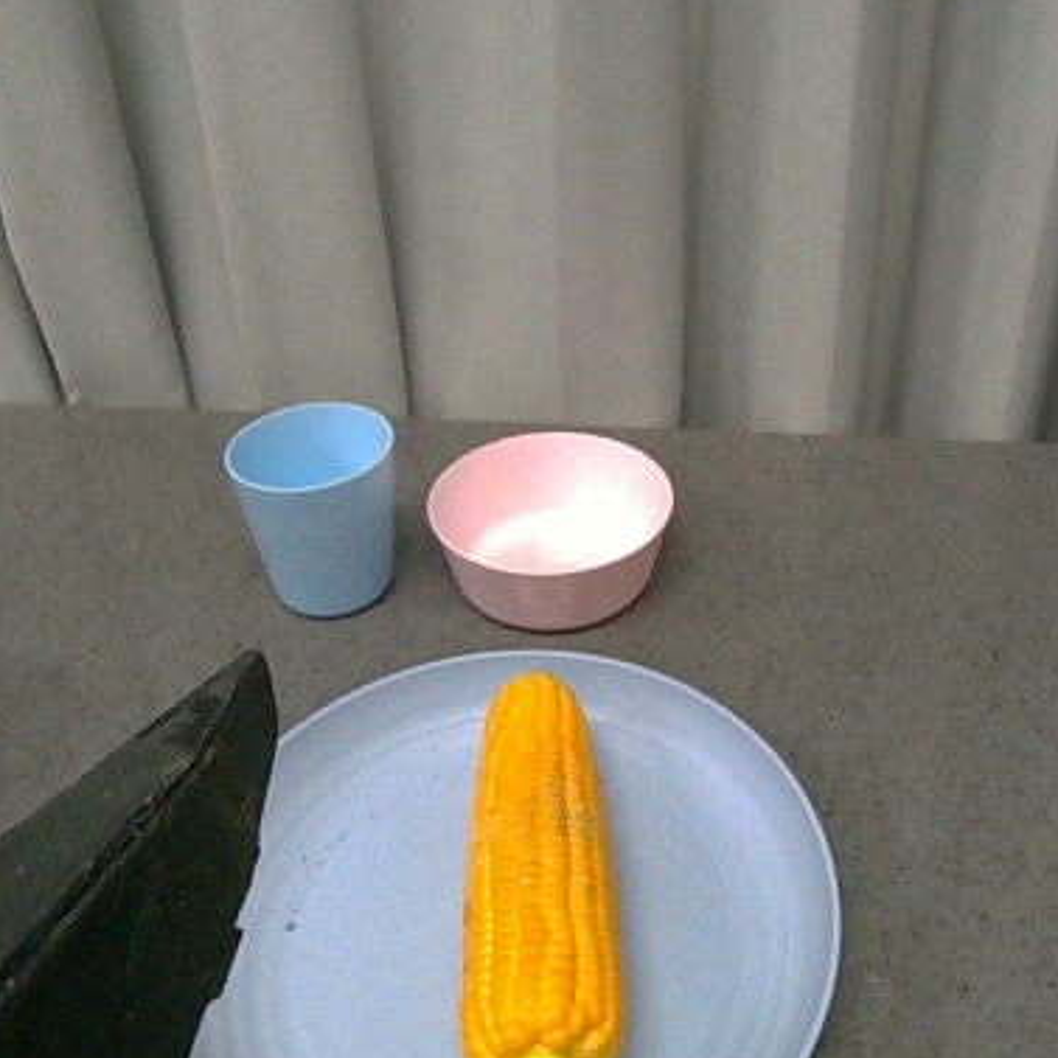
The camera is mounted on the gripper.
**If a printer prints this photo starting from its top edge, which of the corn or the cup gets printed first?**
the cup

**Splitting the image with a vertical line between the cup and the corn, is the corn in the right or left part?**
right

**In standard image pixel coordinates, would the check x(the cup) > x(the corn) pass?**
no

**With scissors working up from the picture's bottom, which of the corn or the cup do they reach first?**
the corn

